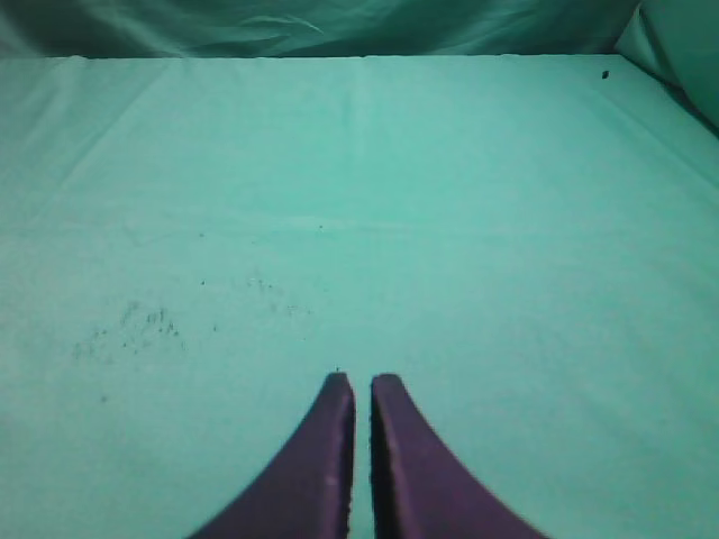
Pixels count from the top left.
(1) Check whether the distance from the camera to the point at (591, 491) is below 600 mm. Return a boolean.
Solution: true
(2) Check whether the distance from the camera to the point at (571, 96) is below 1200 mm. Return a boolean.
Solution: true
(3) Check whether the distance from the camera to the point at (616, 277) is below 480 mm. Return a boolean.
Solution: true
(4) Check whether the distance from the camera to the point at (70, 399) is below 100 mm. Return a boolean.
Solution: false
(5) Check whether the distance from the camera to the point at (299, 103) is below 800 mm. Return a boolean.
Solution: true
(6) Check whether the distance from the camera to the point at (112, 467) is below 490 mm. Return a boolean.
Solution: true
